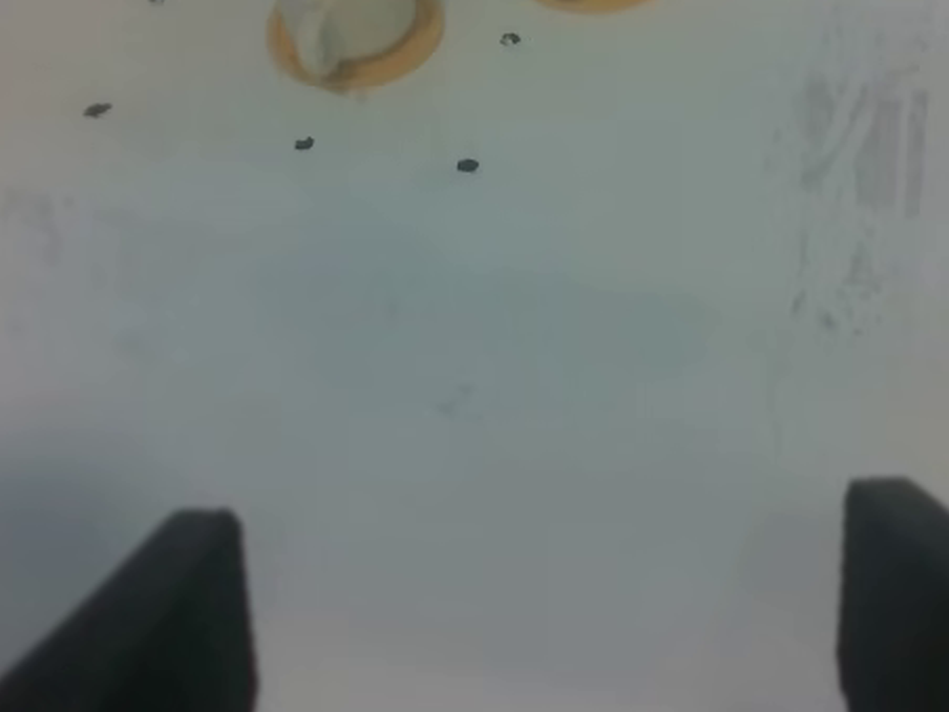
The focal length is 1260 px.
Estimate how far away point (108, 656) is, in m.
0.089
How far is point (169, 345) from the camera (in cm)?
43.9
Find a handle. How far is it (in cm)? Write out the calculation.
Position in the image: (311, 51)
Edge pixels: (308, 12), (320, 78)
Size in pixels = sqrt((320 - 308)**2 + (78 - 12)**2) = 67 px
Actual size ~ 2.8 cm
Depth = focal length * actual size / size in pixels = 1260 * 2.8 / 67 = 52.7 cm
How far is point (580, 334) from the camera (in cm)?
42.7
